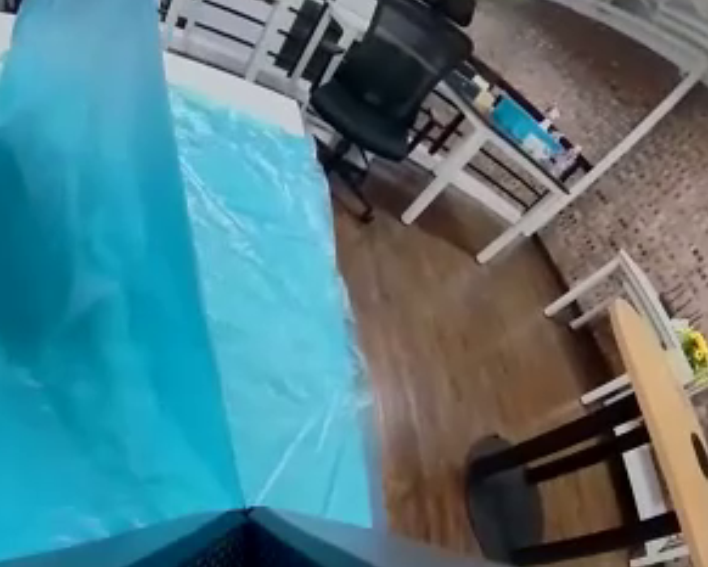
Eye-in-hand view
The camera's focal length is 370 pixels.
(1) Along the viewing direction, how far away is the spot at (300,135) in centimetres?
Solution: 39 cm.
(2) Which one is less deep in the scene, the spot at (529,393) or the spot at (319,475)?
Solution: It looks like the spot at (319,475) is nearer.
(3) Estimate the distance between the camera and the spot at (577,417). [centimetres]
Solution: It's about 230 cm away.
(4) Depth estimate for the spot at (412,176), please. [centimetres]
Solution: Close to 302 cm.
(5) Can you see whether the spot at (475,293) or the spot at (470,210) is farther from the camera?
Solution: That's the spot at (470,210).
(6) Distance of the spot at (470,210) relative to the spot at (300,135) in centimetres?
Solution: Roughly 316 cm.
